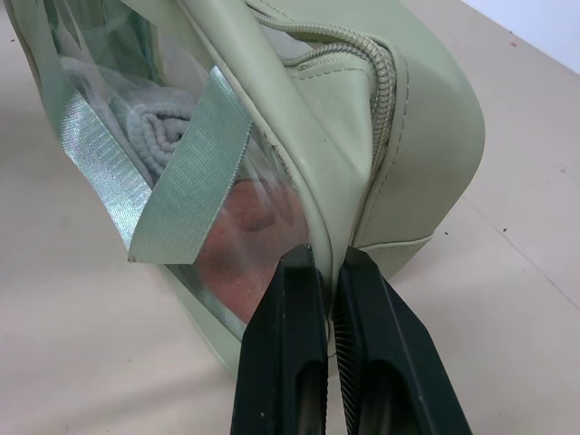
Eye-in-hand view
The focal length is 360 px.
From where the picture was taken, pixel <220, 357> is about 181 mm away.
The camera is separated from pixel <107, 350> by 175 mm.
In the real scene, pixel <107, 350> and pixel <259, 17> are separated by 163 mm, point to point.
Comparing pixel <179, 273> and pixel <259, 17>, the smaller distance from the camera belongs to pixel <259, 17>.
